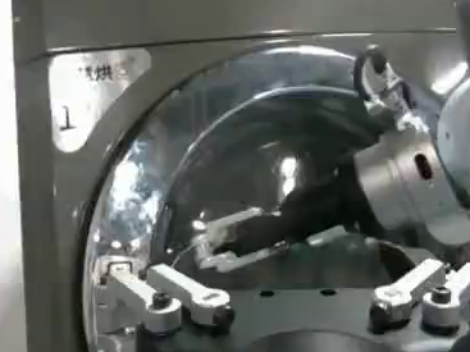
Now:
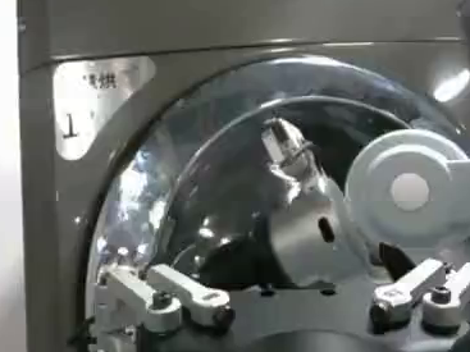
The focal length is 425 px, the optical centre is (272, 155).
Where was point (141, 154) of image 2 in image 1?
[137, 145]
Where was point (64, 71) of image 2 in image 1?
[60, 63]
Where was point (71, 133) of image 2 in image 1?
[67, 125]
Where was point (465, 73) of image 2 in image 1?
[462, 64]
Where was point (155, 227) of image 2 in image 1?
[152, 221]
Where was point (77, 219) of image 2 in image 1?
[74, 212]
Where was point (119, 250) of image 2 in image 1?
[115, 243]
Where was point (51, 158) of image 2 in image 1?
[49, 151]
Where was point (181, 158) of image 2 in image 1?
[176, 150]
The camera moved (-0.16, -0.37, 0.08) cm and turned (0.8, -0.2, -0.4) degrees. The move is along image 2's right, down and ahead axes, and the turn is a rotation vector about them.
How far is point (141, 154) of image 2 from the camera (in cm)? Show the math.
Match in image 1: (137, 145)
Lens distortion: small
Corrected for the turn = (137, 145) rotated by (-0.8, 0.2, 0.4) degrees = (139, 150)
Parallax in y = 150 − 154 = -4 px, too small to triangulate
Estimated depth ≈ 45.8 cm
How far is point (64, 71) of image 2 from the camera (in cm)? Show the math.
Match in image 1: (60, 63)
Lens distortion: small
Corrected for the turn = (60, 63) rotated by (-0.8, 0.2, 0.4) degrees = (63, 68)
Parallax in y = 68 − 71 = -3 px, too small to triangulate
Estimated depth ≈ 50.0 cm
